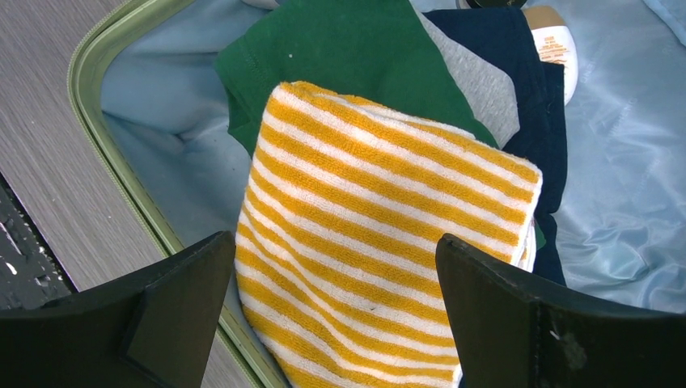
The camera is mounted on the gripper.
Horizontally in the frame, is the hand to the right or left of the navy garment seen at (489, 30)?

left

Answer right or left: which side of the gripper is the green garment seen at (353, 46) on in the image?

right

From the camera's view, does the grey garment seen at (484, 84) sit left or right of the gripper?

right

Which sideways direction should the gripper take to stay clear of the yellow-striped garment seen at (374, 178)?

left

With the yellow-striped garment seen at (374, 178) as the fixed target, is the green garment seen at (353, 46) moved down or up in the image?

down

